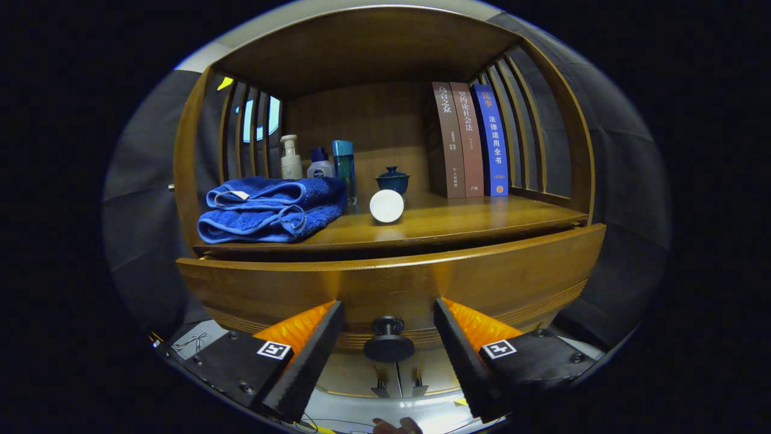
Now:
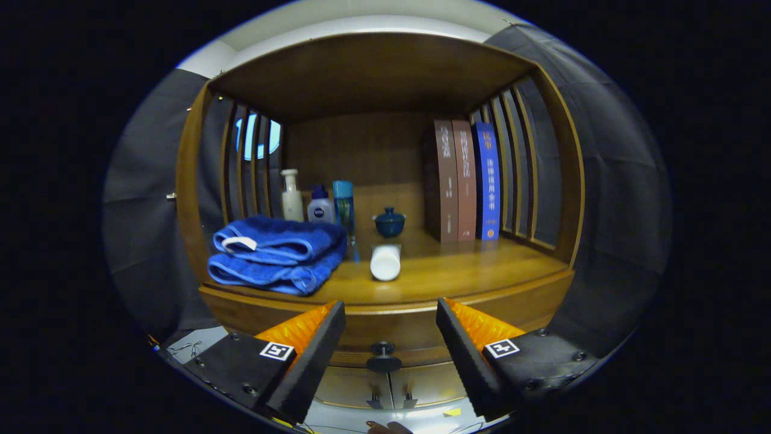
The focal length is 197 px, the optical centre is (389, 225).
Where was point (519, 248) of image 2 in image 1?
[532, 202]
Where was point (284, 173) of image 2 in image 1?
[283, 139]
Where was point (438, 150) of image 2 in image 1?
[438, 107]
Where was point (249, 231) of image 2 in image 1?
[244, 188]
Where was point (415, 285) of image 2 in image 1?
[421, 227]
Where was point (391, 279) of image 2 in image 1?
[394, 222]
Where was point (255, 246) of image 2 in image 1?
[247, 197]
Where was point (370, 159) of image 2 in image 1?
[371, 125]
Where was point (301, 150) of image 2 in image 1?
[301, 123]
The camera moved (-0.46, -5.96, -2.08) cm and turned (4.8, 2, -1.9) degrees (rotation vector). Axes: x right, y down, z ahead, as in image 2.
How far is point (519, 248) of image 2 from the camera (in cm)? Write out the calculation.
Same point in image 1: (532, 202)
Lens distortion: too large to triangulate
Estimated depth ≈ 28.3 cm
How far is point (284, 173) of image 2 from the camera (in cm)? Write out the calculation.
Same point in image 1: (283, 139)
Lens distortion: too large to triangulate
Estimated depth ≈ 35.8 cm
